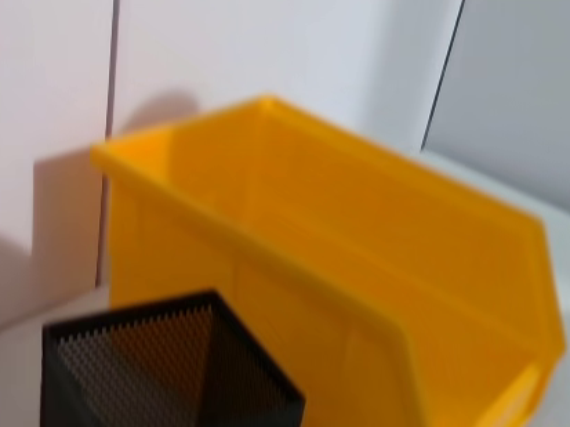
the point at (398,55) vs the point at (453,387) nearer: The point at (453,387)
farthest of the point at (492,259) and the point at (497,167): The point at (497,167)
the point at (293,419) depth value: 29 cm
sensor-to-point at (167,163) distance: 44 cm
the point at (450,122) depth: 79 cm
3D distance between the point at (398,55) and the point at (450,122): 12 cm
